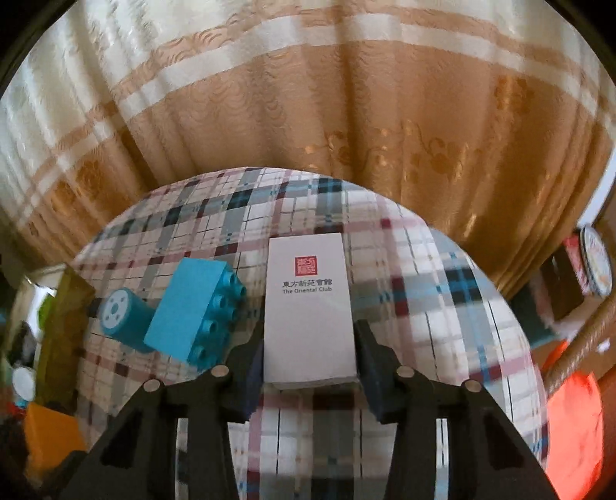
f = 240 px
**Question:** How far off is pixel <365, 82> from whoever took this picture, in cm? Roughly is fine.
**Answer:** Roughly 20 centimeters.

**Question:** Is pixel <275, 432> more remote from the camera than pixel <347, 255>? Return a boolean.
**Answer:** False

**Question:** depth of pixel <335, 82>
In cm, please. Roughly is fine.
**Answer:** 22 centimeters.

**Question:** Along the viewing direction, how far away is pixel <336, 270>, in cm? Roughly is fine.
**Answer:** I'd say 11 centimeters.

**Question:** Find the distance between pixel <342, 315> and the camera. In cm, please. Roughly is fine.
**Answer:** It's 10 centimeters away.

